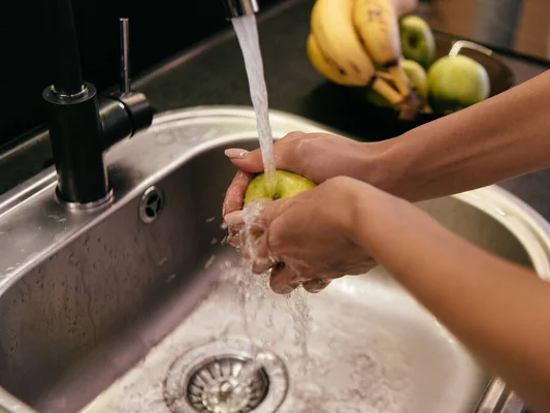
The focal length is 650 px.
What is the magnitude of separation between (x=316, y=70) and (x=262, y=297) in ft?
1.34

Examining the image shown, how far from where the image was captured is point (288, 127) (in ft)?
2.95

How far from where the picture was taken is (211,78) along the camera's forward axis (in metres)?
1.04

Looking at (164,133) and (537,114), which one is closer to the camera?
(537,114)

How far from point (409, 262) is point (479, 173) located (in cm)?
25

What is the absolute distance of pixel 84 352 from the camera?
0.75m

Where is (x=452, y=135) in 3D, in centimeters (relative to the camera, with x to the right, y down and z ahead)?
(17, -7, 62)

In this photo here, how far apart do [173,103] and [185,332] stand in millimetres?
341

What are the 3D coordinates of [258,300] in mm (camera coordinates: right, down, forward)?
(-22, 127, 874)

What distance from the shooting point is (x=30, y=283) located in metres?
0.66

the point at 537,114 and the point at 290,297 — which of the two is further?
the point at 290,297

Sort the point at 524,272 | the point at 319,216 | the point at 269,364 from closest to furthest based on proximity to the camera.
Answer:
the point at 524,272
the point at 319,216
the point at 269,364

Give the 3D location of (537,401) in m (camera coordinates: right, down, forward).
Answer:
(0.15, 0.11, 0.36)

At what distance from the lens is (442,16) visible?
4.76ft

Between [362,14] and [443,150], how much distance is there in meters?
0.34

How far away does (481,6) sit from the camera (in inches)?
59.9

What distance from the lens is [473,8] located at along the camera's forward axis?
1506 mm

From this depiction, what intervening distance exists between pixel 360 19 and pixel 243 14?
426mm

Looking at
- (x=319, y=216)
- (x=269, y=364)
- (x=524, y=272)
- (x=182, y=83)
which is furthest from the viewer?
(x=182, y=83)

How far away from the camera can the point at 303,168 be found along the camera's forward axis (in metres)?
0.68

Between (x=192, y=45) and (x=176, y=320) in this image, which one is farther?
(x=192, y=45)

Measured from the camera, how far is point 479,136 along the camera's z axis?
24.0 inches

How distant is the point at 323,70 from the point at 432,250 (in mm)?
584
